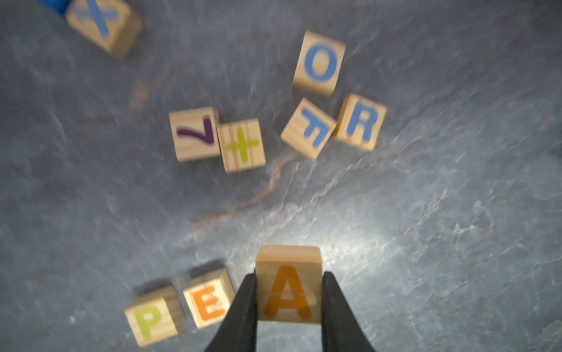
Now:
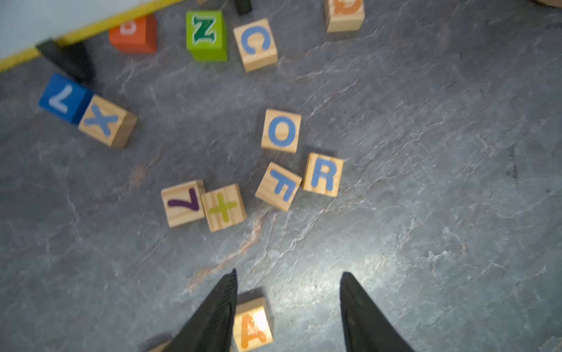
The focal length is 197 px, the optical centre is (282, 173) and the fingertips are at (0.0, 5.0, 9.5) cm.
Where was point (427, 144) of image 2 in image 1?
[475, 107]
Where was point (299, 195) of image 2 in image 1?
[328, 145]
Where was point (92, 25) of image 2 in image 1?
out of view
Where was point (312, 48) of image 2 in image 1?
out of view
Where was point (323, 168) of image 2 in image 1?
[363, 114]
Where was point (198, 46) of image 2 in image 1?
out of view
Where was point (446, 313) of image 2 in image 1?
[461, 288]
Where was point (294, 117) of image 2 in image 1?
[338, 47]
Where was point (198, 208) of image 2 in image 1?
[213, 141]
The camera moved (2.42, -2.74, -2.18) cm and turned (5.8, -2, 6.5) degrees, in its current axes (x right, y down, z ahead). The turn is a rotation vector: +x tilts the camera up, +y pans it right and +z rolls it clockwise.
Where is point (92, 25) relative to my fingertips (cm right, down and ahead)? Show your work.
Same point in image 1: out of view, so can't triangulate
Estimated depth ≈ 15.4 cm
Right of the camera ≈ -14.9 cm
Down from the camera ≈ -10.9 cm
From the fingertips = (right, down, depth) − fingertips = (-14.9, -10.9, 15.4) − (0.0, 5.0, 9.5) = (-14.9, -15.9, 5.9) cm
Would the fingertips close on that exact spot? no
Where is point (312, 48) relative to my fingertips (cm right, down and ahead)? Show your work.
Same point in image 1: out of view, so can't triangulate
Estimated depth ≈ 17.9 cm
Right of the camera ≈ 2.8 cm
Down from the camera ≈ -10.7 cm
From the fingertips = (right, down, depth) − fingertips = (2.8, -10.7, 17.9) − (0.0, 5.0, 9.5) = (2.8, -15.7, 8.4) cm
Would the fingertips close on that exact spot? no
